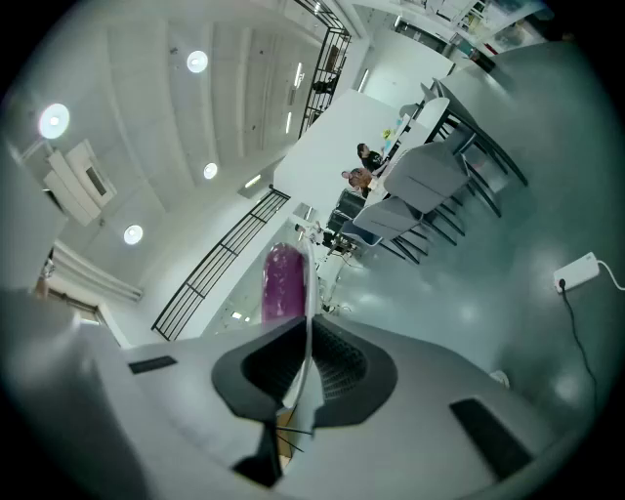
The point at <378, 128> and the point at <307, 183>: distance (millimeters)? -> Looks like 2911 millimeters.
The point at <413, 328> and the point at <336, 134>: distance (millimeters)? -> Looks like 4436 millimeters.
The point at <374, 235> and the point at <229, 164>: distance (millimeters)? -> Looks like 7449 millimeters.
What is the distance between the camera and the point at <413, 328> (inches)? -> Roughly 39.7 inches from the viewpoint.
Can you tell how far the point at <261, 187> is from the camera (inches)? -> It's about 255.3 inches away.
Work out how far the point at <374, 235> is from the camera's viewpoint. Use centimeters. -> That's 166.6 centimeters.
